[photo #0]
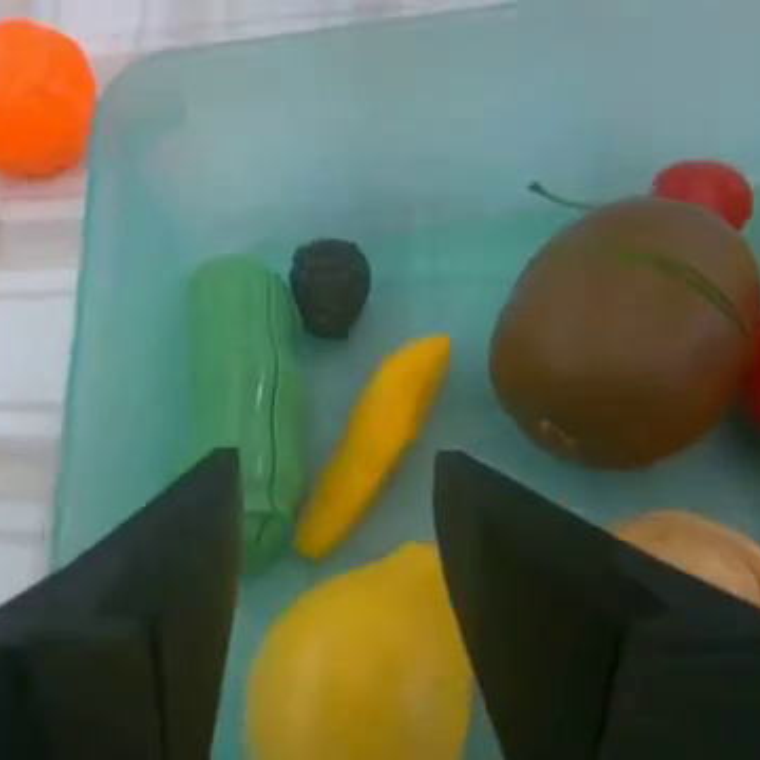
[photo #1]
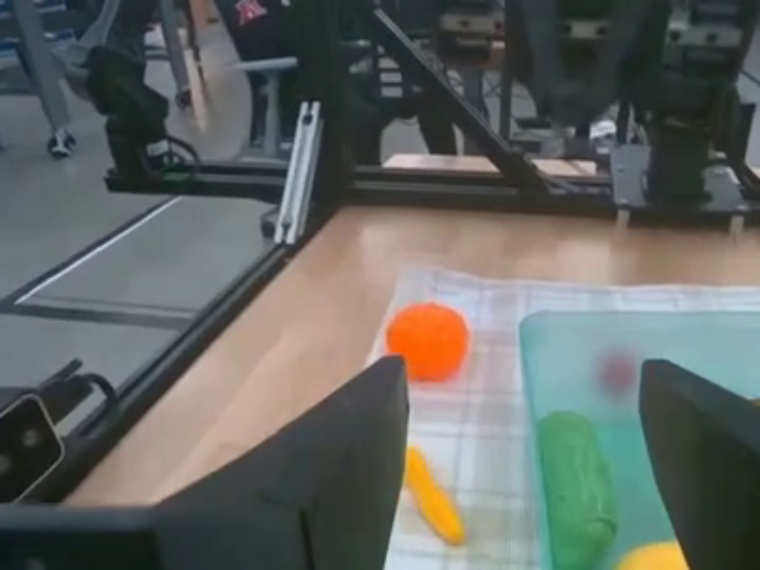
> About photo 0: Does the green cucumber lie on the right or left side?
left
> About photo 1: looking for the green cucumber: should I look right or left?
right
